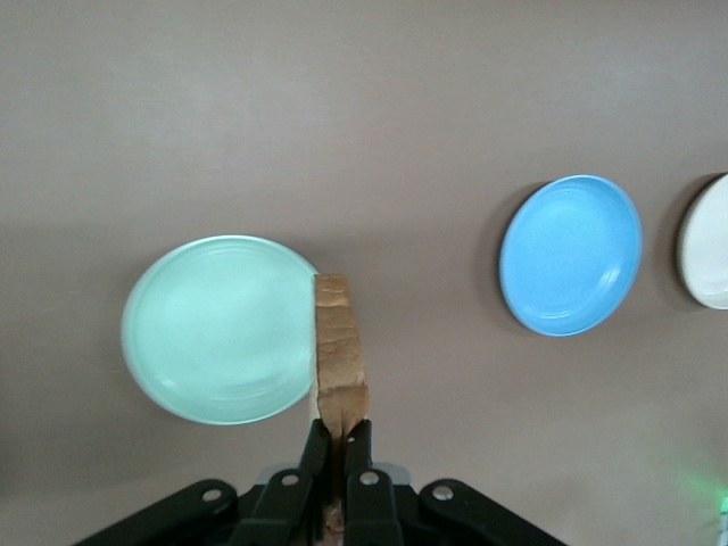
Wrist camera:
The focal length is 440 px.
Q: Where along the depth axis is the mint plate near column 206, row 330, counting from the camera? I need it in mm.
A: 450 mm
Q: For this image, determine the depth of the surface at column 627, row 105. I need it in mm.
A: 533 mm
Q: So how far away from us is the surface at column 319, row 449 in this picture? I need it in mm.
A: 137 mm
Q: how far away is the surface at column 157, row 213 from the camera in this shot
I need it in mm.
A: 417 mm
